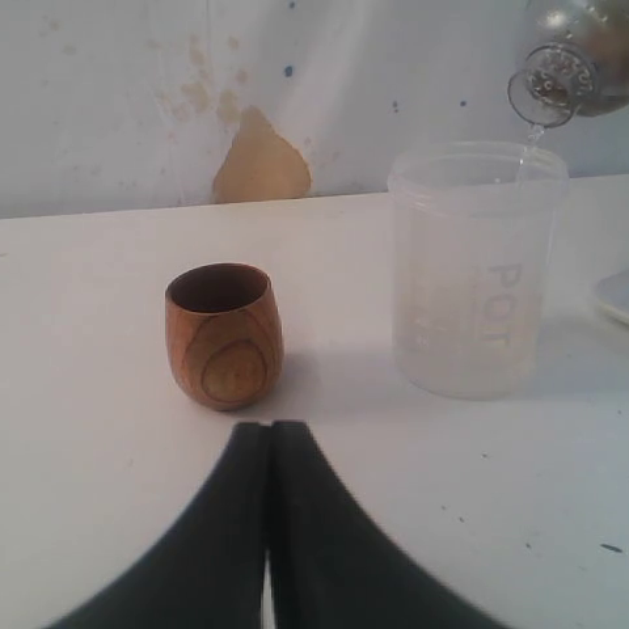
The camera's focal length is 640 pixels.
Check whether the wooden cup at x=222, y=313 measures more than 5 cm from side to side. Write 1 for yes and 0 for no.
1
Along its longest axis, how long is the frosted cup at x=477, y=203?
That's around 16.1 cm.
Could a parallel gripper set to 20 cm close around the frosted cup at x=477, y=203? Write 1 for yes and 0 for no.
1
